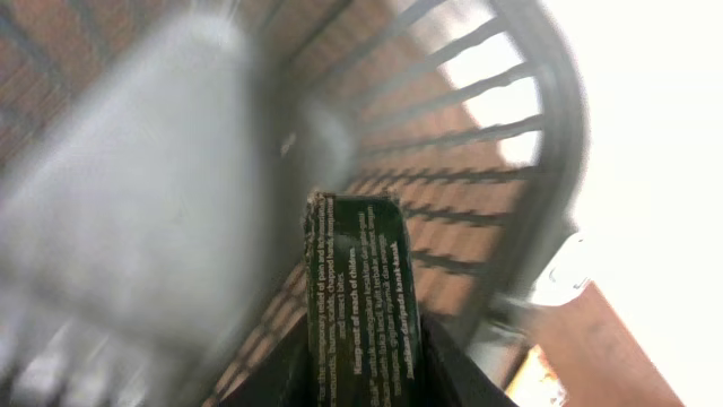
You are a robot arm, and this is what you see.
(1) Measured from the camera, is pixel (486, 138) farther than pixel (276, 135)? Yes or no?
Solution: no
(2) Find the distance between pixel (223, 206) and pixel (31, 165). Answer in meters. Round it.
Solution: about 0.14 meters
(3) Camera-to-pixel (31, 165) range? Answer in meters. Round it.
Solution: about 0.27 meters
(4) which is deeper pixel (338, 370) or pixel (639, 133)
Solution: pixel (639, 133)
(5) From where this photo was taken, how far away is pixel (685, 55)? Answer in meters. Round it.
Solution: about 0.34 meters
